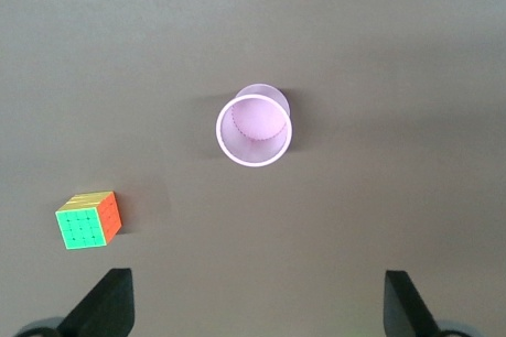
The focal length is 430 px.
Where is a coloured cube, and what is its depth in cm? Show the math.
Position in the image: (89, 219)
Edge pixels: (85, 194), (92, 246)
Size in the image = √((92 - 85)² + (246 - 194)²) = 52 px
Real size ≈ 7.6 cm
Distance from the camera = focal length × real size / size in the image = 430 × 7.6 / 52 = 62.8 cm
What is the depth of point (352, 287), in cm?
68.7
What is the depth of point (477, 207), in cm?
64.5
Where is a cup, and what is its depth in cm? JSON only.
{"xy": [254, 126], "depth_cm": 60.6}
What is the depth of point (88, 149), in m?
0.627
